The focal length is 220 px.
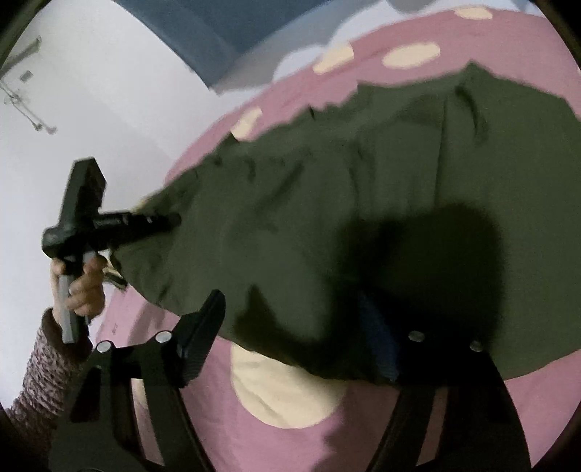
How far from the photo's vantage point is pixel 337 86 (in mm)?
294

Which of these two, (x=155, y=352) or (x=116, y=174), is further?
(x=116, y=174)

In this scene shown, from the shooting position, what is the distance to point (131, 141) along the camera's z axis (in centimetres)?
94.0

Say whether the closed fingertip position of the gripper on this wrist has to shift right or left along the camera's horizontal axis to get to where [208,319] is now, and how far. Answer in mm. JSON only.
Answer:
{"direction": "left", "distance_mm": 38}

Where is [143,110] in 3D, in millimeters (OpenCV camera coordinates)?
(-779, -661, 845)

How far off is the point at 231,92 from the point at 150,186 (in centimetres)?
69.2

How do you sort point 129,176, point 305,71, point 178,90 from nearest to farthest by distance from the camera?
1. point 305,71
2. point 178,90
3. point 129,176

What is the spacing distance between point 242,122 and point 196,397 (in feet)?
1.747

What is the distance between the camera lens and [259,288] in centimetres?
14.0

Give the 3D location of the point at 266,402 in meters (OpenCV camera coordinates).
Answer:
(-0.018, 0.114, 0.125)

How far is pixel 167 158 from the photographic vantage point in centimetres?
112.9

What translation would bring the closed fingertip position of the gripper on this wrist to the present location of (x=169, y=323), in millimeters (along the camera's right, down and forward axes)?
(-172, 84, 135)

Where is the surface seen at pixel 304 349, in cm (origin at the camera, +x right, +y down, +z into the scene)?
(0.6, 6.1, 11.1)

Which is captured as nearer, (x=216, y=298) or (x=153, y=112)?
(x=216, y=298)

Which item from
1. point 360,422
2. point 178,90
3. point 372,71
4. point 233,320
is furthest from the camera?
point 178,90

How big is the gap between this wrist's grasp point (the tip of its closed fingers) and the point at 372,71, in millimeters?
339

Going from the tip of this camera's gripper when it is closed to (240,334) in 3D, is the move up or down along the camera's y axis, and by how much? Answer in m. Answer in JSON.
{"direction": "down", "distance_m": 0.028}

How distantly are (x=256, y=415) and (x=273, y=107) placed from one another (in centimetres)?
48.3

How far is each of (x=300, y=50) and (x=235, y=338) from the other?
2.608ft

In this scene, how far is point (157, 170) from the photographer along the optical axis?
1.082m

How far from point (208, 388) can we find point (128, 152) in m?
1.283

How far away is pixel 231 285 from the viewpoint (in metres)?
0.153

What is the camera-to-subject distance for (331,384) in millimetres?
108

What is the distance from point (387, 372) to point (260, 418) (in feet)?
0.379

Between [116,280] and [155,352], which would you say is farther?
[116,280]

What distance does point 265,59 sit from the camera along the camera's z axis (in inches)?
23.53

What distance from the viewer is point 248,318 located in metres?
0.136
